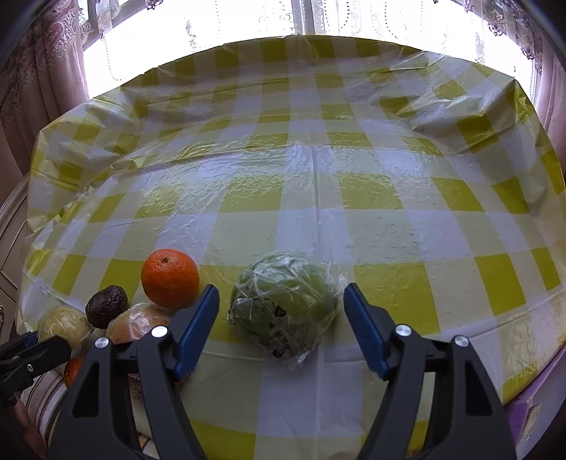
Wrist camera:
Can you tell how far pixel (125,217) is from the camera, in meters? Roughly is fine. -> 0.21 m.
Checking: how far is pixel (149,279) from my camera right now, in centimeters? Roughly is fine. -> 12 cm.
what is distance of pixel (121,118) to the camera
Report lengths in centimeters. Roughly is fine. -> 36 cm.
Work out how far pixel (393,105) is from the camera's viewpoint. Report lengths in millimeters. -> 310 mm.
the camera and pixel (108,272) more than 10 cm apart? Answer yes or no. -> Yes.
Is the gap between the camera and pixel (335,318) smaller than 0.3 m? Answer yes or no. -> Yes.
